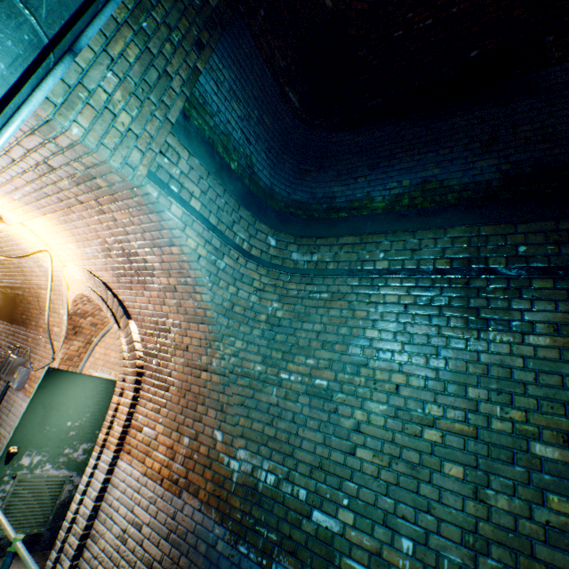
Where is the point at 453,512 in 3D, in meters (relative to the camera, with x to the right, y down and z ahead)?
(1.16, 1.56, 1.95)

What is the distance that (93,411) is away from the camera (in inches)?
161

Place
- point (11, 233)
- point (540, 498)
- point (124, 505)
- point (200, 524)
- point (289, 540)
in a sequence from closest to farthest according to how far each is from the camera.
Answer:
point (540, 498)
point (289, 540)
point (200, 524)
point (124, 505)
point (11, 233)

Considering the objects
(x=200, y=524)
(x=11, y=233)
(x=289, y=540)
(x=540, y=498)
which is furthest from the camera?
(x=11, y=233)

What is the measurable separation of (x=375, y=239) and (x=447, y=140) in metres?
1.44

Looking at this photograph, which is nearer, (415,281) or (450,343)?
(450,343)

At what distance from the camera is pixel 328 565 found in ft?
7.08

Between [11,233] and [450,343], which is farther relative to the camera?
[11,233]

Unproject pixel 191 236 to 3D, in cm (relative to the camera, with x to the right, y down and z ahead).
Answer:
(-92, -48, 281)

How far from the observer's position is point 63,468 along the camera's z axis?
379cm

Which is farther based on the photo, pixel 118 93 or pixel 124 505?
pixel 124 505

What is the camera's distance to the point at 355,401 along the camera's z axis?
257 cm

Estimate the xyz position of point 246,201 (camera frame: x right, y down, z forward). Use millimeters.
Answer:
(-457, -1006, 3441)

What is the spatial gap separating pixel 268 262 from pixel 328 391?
1654 millimetres

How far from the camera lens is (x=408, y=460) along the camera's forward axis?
2.19 m

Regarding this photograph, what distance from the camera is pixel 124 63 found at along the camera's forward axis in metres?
2.12

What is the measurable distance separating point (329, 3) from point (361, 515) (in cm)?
627

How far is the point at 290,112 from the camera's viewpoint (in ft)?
13.6

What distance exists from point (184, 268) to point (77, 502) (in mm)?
3206

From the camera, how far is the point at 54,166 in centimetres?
228

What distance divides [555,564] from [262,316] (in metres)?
2.78

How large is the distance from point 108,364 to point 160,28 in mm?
4701

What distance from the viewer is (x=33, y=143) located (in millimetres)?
2064
